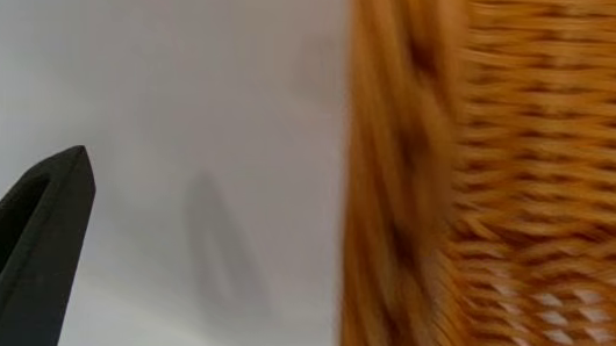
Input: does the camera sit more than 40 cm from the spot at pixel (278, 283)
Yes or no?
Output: No
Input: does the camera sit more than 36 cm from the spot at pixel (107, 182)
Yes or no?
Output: No
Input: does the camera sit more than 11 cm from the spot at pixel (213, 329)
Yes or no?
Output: Yes
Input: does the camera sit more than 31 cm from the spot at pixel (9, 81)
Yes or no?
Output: No
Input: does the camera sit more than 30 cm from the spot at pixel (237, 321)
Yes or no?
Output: No
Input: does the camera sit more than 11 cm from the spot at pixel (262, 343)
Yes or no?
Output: Yes
